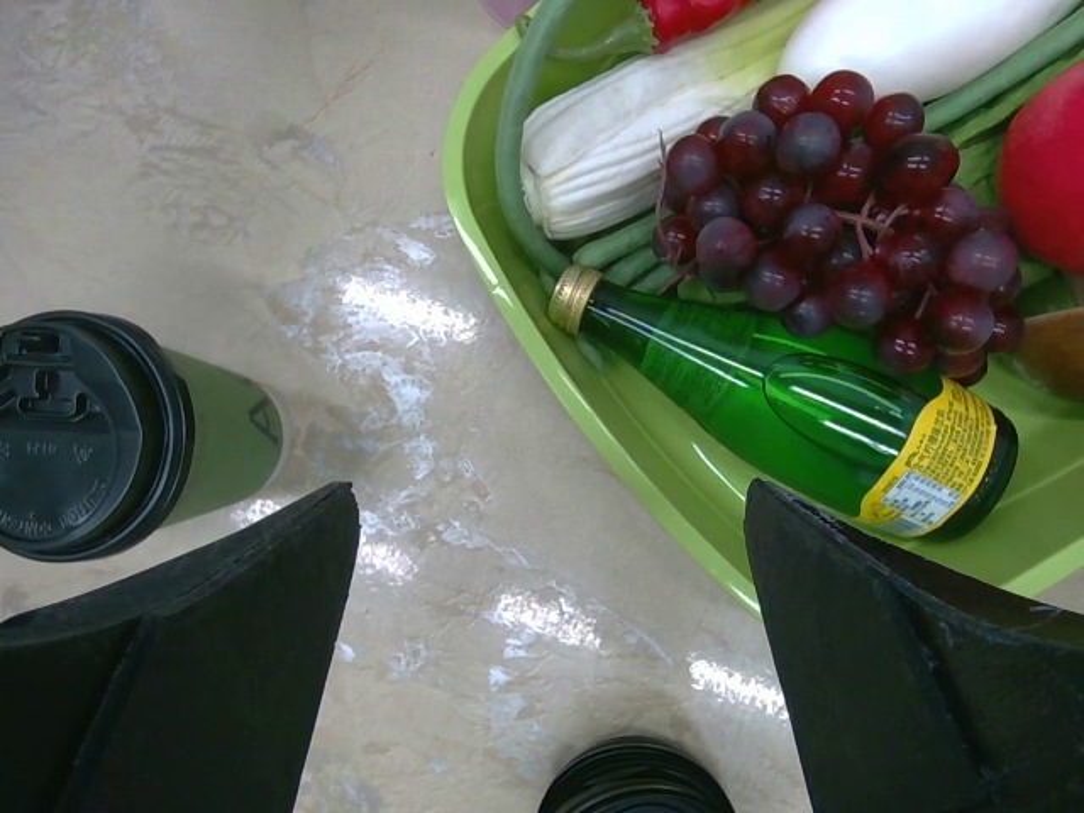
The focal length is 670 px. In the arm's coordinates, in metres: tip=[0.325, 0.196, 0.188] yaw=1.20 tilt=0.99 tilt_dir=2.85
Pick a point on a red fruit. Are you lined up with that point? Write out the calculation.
Red fruit: pixel (1040, 153)
Going straight down, the gripper lands at: (593, 491)
Gap right in the image ≈ 0.157 m
Gap up in the image ≈ 0.115 m
Image right, in the arm's axes = (cos(yaw), sin(yaw)) = (cos(1.20), sin(1.20)) = (0.362, 0.932)
Image up, in the arm's axes = (-sin(yaw), cos(yaw)) = (-0.932, 0.362)
Move = gap right × image right + gap up × image up = 0.157 × (0.362, 0.932) + 0.115 × (-0.932, 0.362) = (-0.050, 0.188) m
New position = tip + move = (0.325, 0.196) + (-0.050, 0.188) = (0.275, 0.384) m
Distance to move = √((-0.050)² + 0.188²) = 0.195 m
Lined up (within 0.02 m)? 0.195 ≥ 0.02, so no
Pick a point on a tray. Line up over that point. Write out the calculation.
Tray: pixel (1034, 525)
Going straight down, the gripper lands at: (593, 491)
Gap right in the image ≈ 0.168 m
Gap up in the image ≈ -0.012 m
Image right, in the arm's axes = (cos(yaw), sin(yaw)) = (cos(1.20), sin(1.20)) = (0.362, 0.932)
Image up, in the arm's axes = (-sin(yaw), cos(yaw)) = (-0.932, 0.362)
Move = gap right × image right + gap up × image up = 0.168 × (0.362, 0.932) + (-0.012) × (-0.932, 0.362) = (0.072, 0.152) m
New position = tip + move = (0.325, 0.196) + (0.072, 0.152) = (0.397, 0.348) m
Distance to move = √(0.072² + 0.152²) = 0.168 m
Lined up already (within 0.02 m)? 0.168 ≥ 0.02, so no
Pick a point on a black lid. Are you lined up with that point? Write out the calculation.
Black lid: pixel (95, 407)
Going straight down, the gripper lands at: (593, 491)
Gap right in the image ≈ -0.162 m
Gap up in the image ≈ 0.028 m
Image right, in the arm's axes = (cos(yaw), sin(yaw)) = (cos(1.20), sin(1.20)) = (0.362, 0.932)
Image up, in the arm's axes = (-sin(yaw), cos(yaw)) = (-0.932, 0.362)
Move = gap right × image right + gap up × image up = -0.162 × (0.362, 0.932) + 0.028 × (-0.932, 0.362) = (-0.085, -0.141) m
New position = tip + move = (0.325, 0.196) + (-0.085, -0.141) = (0.240, 0.055) m
Distance to move = √((-0.085)² + (-0.141)²) = 0.165 m
Lined up (within 0.02 m)? 0.165 ≥ 0.02, so no
